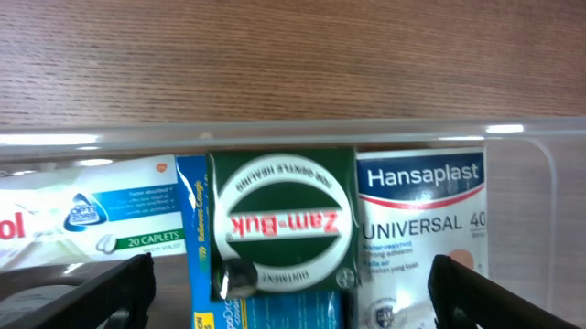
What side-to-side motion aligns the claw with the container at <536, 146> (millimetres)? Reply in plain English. Seen from the wrist camera, the container at <536, 146> is offset from the fingertips by 175 mm to the right.
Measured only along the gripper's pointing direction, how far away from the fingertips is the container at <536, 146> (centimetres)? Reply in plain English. Only counting the approach direction, the container at <536, 146> is forward of the fingertip plane by 12.5 cm.
